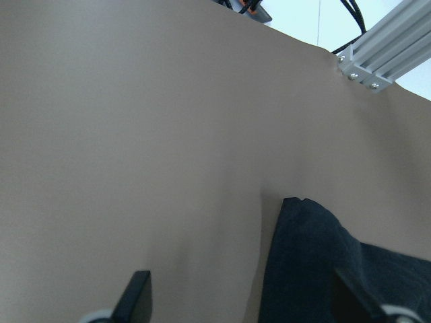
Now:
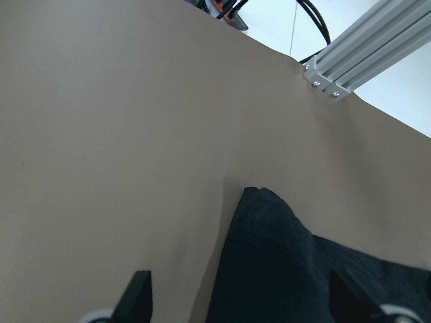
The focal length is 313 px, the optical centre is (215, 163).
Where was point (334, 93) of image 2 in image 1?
[373, 85]
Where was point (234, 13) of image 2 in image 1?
[257, 4]
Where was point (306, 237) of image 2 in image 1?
[356, 249]
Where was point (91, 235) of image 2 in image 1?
[129, 265]
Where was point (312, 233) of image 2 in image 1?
[360, 241]
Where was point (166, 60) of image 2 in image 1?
[191, 65]
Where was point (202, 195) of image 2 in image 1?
[240, 210]
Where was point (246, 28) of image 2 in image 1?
[270, 19]
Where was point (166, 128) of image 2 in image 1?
[197, 140]
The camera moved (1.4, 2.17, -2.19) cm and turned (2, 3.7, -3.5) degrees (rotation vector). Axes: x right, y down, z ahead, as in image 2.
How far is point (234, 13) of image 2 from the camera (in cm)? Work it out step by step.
Same point in image 1: (257, 4)
Lens distortion: small
Without the rotation = (257, 4) rotated by (-2, -3.7, 3.5) degrees = (245, 21)
Shift in x = 245 - 234 = 11 px
Pixels from centre = 245 - 215 = 30 px
Depth = (focal length * move right - pixels from centre * move ahead) / shift = (313 * 1.4 - 30 * (-2.19)) / 11 = (438.2 - (-65.7)) / 11 = 503.9 / 11 = 45.8 cm
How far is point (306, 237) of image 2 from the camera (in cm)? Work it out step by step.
Same point in image 1: (356, 249)
Lens distortion: small
Without the rotation = (356, 249) rotated by (-2, -3.7, 3.5) degrees = (328, 266)
Shift in y = 266 - 237 = 29 px
Pixels from centre = 266 - 163 = 103 px
Depth = (focal length * move down - pixels from centre * move ahead) / shift = (313 * 2.17 - 103 * (-2.19)) / 29 = (679.21 - (-225.57)) / 29 = 904.78 / 29 = 31.2 cm
